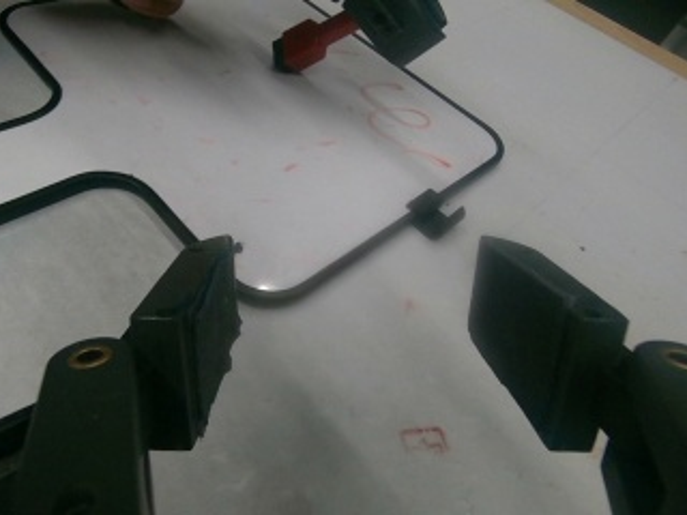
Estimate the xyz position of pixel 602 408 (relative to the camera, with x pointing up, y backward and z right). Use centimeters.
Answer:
(-2.4, -7.6, 4.1)

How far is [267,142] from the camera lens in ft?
0.64

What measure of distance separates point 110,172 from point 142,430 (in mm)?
134

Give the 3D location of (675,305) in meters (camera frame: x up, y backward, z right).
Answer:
(-0.020, -0.199, 0.136)

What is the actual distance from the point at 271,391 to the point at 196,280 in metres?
0.07

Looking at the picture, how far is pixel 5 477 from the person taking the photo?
59 mm

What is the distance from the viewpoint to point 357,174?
19.5 cm

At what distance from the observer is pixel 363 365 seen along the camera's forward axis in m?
0.15

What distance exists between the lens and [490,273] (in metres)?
0.10

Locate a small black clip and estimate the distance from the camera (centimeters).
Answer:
(432, 215), 19.1 centimeters

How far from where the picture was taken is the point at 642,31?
141.4 cm

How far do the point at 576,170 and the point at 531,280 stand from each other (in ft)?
0.60

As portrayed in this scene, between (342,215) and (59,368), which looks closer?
(59,368)

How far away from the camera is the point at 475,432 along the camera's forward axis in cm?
14.4

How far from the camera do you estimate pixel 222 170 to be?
0.18 meters

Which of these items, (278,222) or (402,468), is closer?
(402,468)

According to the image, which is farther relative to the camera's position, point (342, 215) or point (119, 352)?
point (342, 215)

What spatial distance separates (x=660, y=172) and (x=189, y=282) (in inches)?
10.66
